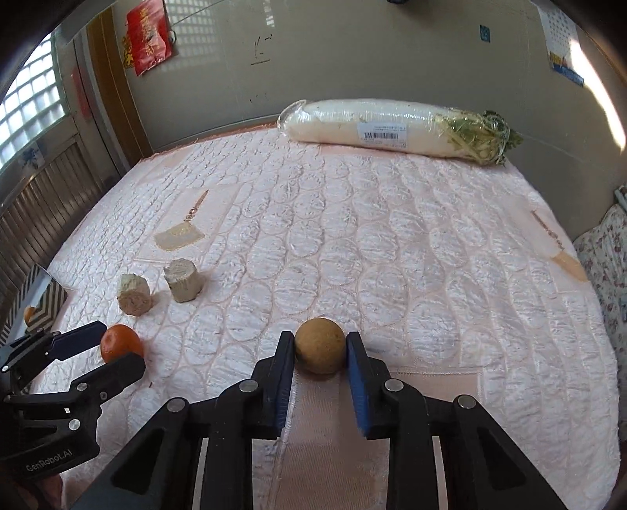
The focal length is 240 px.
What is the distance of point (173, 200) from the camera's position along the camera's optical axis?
274 mm

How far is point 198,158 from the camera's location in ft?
1.201

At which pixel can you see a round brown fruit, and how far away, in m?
[320,345], 0.109 m

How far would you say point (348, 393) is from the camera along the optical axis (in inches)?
4.37

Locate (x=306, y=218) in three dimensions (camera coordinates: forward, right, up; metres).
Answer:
(0.204, -0.008, 0.052)

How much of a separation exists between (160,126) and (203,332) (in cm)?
79.5

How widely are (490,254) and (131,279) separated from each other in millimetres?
281

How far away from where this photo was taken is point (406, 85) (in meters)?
0.411

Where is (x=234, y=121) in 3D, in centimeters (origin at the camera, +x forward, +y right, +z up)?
(54.7, -22.5, 44.2)

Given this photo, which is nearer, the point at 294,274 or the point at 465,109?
the point at 294,274

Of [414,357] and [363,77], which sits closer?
[414,357]

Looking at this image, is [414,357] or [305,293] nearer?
[414,357]

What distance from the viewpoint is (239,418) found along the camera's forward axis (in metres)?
0.062

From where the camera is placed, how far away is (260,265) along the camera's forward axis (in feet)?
0.575

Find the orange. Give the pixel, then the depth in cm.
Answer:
[120,342], 11.8 cm

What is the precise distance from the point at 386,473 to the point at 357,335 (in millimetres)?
72

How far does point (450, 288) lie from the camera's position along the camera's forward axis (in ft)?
0.457

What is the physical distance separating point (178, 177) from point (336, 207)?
288 mm

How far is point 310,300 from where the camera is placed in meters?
0.150
